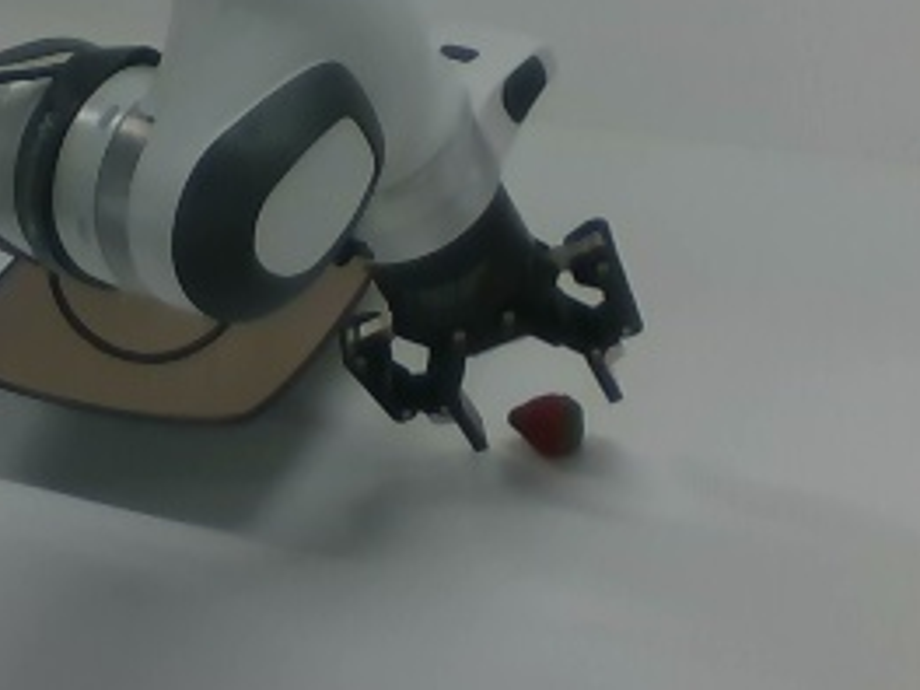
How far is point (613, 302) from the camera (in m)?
1.008
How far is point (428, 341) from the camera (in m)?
1.019
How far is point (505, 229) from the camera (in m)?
0.960
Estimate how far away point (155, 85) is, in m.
0.846
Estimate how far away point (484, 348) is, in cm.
102.5
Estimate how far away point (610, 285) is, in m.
0.999
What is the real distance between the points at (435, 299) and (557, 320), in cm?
8.2
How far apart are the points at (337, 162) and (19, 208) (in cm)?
13.9
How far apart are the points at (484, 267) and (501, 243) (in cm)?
1.4
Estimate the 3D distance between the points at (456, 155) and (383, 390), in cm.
17.0
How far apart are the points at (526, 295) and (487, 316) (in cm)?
2.1
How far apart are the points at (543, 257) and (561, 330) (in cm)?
3.8
